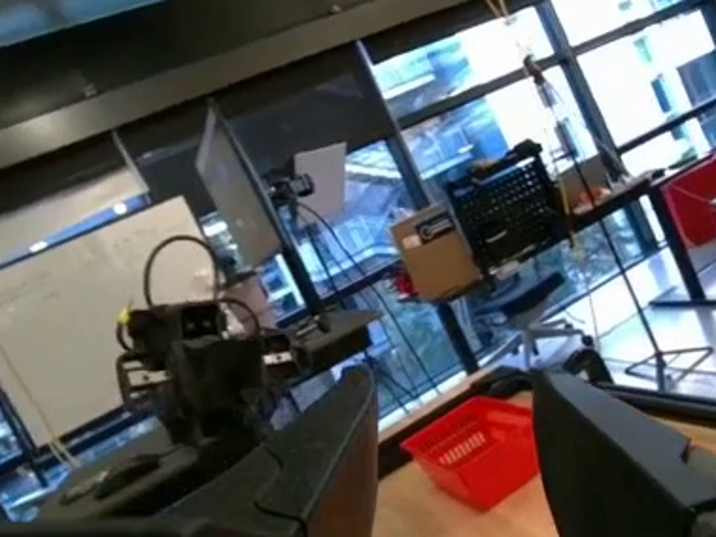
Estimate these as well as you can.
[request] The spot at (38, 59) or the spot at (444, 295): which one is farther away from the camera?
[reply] the spot at (38, 59)
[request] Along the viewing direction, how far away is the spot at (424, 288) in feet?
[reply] 8.5 ft
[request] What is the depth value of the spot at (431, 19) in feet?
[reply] 13.8 ft
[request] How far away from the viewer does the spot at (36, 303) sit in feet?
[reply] 10.6 ft
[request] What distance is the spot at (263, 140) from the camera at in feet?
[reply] 12.6 ft
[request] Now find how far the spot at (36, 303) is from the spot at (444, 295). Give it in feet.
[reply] 6.9 ft
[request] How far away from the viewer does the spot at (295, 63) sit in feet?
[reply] 12.8 ft
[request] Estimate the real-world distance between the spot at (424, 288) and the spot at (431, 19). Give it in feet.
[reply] 7.9 ft
